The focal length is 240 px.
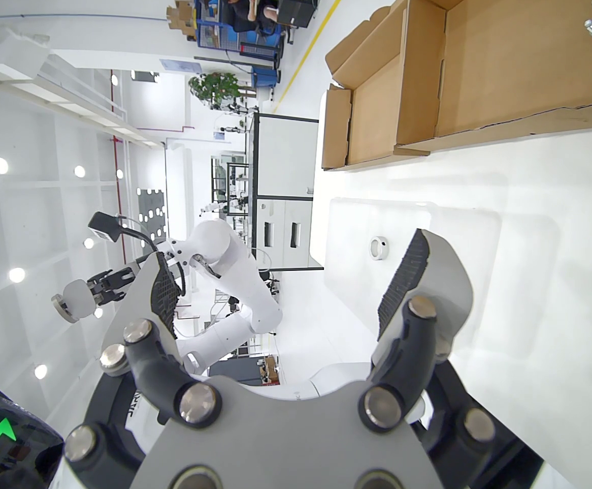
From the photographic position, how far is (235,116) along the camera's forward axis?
5525mm

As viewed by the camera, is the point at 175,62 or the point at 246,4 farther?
the point at 175,62

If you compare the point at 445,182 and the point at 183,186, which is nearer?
the point at 445,182

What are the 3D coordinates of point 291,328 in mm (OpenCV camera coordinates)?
(-119, 1404, 4059)

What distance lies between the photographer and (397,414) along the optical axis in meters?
0.05

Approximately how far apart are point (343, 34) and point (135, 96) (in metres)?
5.26

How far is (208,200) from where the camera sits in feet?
19.35

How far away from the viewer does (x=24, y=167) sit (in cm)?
324.5

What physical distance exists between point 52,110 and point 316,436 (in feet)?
17.98

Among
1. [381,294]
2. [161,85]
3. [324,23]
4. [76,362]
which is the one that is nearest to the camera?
[381,294]

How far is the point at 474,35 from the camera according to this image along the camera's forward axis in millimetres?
288

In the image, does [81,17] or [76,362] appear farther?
[76,362]

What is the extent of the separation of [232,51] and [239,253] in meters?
4.76

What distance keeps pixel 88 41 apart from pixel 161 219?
142.03 inches

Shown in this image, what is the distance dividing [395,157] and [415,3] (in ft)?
0.70

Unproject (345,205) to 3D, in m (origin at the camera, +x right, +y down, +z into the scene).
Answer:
(0.128, -0.105, 0.669)

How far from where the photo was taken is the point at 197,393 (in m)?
0.06

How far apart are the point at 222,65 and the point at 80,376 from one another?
20.430ft

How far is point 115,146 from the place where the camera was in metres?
5.38

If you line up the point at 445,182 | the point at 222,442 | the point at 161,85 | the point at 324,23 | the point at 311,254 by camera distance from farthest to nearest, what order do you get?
the point at 161,85
the point at 324,23
the point at 311,254
the point at 445,182
the point at 222,442

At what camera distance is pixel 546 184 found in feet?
0.74

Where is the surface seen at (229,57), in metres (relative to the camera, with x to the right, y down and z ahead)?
(-1.149, -3.145, 3.905)

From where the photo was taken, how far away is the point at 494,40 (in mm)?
263
